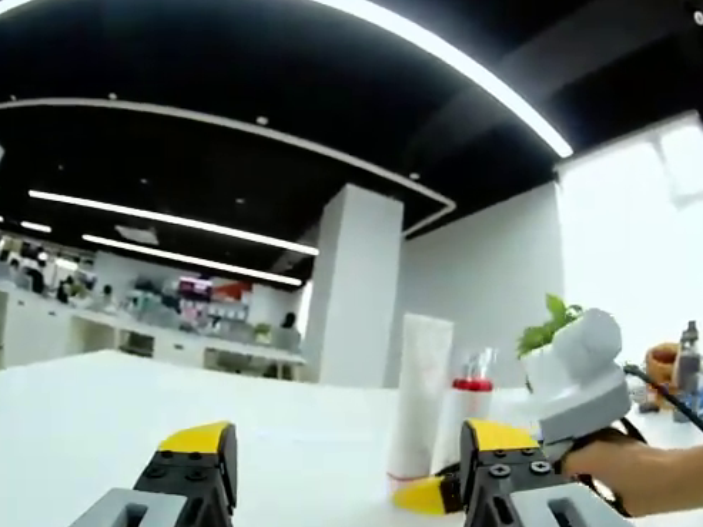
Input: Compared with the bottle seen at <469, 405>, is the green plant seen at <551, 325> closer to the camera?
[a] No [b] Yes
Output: [a]
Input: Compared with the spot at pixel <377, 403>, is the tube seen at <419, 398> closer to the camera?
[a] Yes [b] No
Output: [a]
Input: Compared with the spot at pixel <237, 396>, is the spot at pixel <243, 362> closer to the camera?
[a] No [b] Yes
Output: [a]
